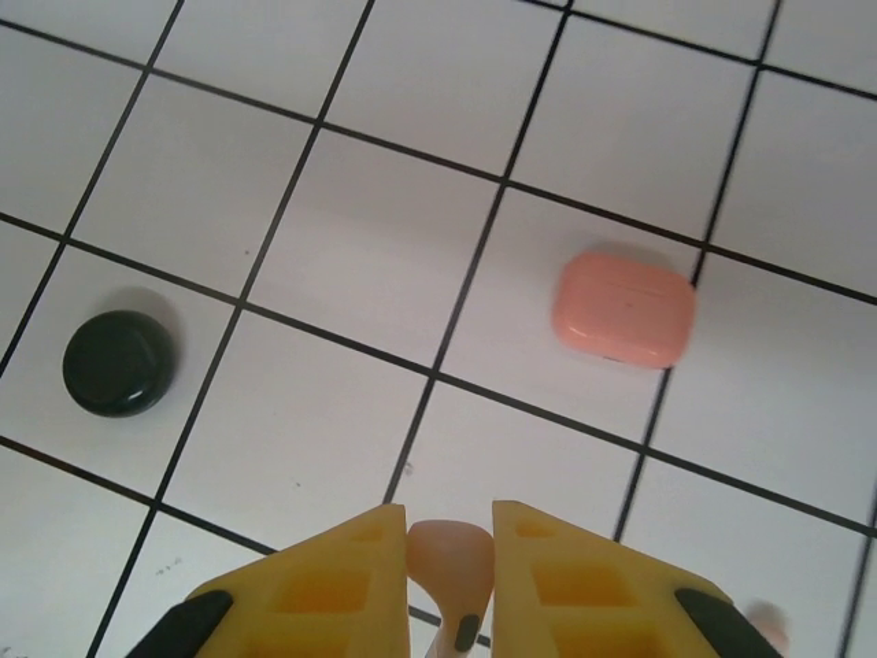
**Provide the 3D position vector of the pale pink earbud in the camera's frame, axes x forward, y left, z up, in mm.**
(91, -2, -38)

